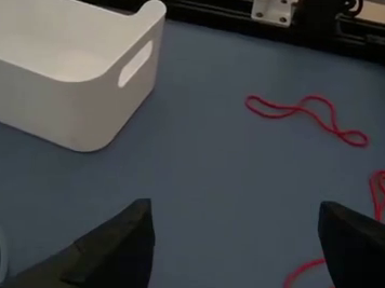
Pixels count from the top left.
- TCP correction for the white basket located at (23, 53): left by 0.203 meters, up by 0.035 meters
- approach-axis distance from the fingertips to the white basket located at (23, 53): 0.277 meters
